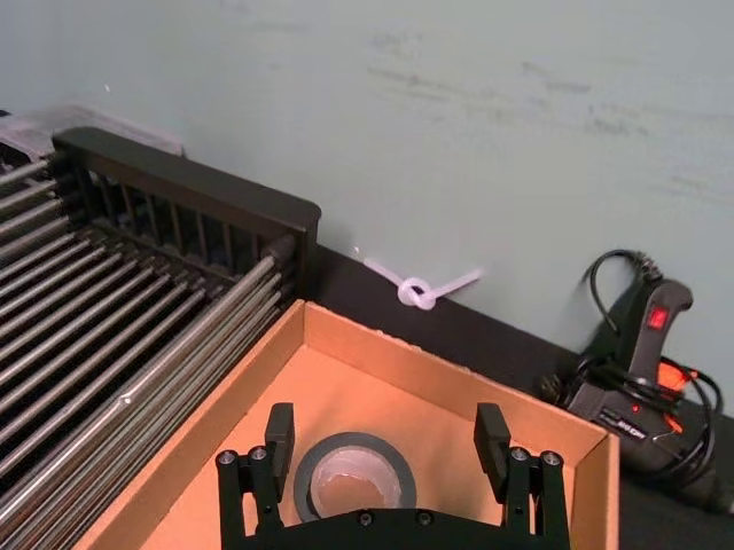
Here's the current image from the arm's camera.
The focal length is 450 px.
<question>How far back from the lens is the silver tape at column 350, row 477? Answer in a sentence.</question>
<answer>Along the camera's viewing axis, the silver tape at column 350, row 477 is 24.8 centimetres out.</answer>
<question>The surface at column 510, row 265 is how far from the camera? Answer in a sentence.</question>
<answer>Judging by eye, the surface at column 510, row 265 is 32.7 centimetres from the camera.</answer>
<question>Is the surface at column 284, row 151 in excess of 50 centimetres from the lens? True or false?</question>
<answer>false</answer>
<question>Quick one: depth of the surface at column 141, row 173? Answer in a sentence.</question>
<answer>Along the camera's viewing axis, the surface at column 141, row 173 is 30.7 centimetres out.</answer>
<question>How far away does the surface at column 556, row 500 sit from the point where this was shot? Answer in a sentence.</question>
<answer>Looking through the camera, the surface at column 556, row 500 is about 14.3 centimetres away.</answer>
